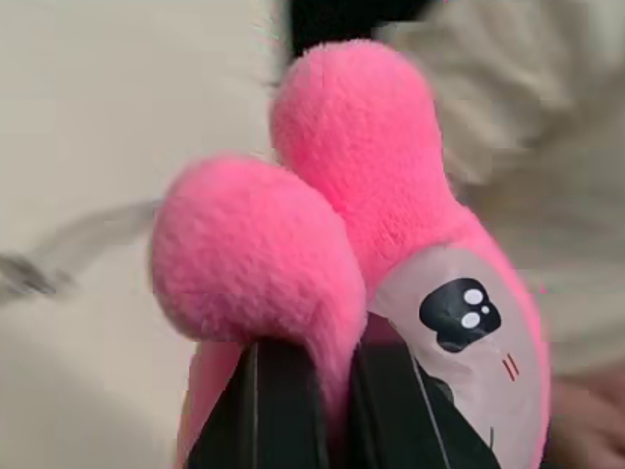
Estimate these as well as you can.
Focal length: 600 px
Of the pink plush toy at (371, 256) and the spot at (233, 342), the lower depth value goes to the spot at (233, 342).
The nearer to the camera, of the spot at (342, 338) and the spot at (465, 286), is the spot at (342, 338).
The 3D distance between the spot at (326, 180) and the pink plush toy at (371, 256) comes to 1.5 cm.
